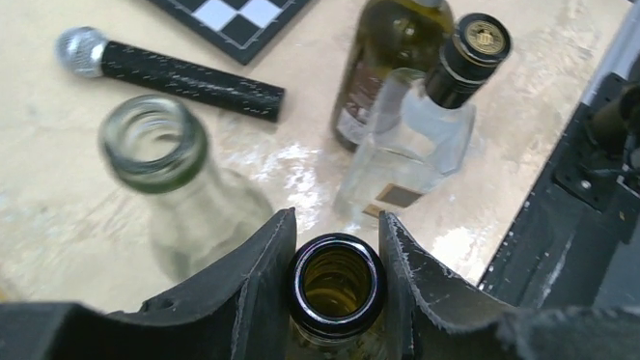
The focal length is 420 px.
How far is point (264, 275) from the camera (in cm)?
8.7
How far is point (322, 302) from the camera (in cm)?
13.2
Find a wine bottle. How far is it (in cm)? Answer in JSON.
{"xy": [405, 17], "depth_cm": 27.8}
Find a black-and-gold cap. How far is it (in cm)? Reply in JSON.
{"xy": [477, 49], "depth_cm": 18.9}
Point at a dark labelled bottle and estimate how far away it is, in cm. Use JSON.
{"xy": [337, 281], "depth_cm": 13.1}
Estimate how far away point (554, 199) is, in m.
0.480
